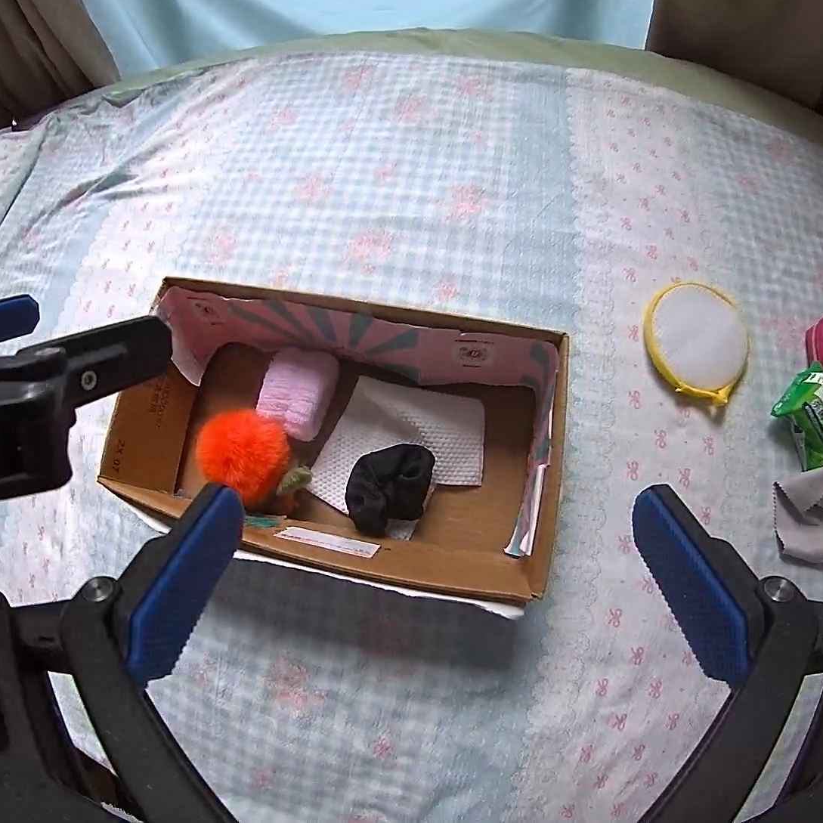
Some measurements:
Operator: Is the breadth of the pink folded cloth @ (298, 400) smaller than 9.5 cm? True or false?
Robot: true
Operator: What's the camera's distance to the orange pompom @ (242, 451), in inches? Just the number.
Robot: 12.3
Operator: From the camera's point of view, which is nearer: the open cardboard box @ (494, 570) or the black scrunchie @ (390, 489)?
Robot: open cardboard box
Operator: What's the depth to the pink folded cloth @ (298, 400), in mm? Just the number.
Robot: 345
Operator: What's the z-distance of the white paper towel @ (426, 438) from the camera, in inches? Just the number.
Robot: 13.8
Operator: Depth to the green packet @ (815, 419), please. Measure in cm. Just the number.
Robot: 30.1
